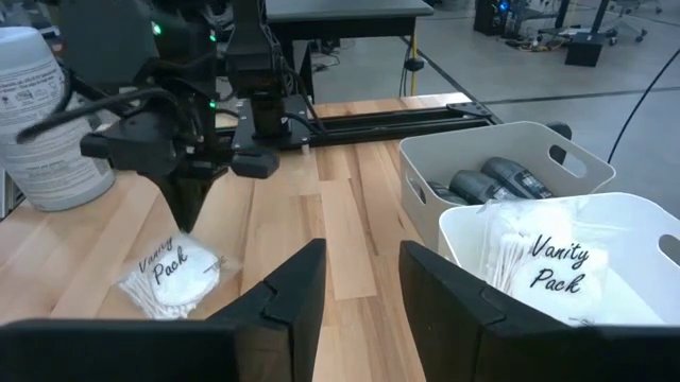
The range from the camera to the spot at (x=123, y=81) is 22.6 cm.
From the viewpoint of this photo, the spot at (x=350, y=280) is 34.9 cm away.
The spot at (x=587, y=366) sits 3.8 cm from the camera.
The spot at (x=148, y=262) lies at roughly 35.1 cm from the camera.
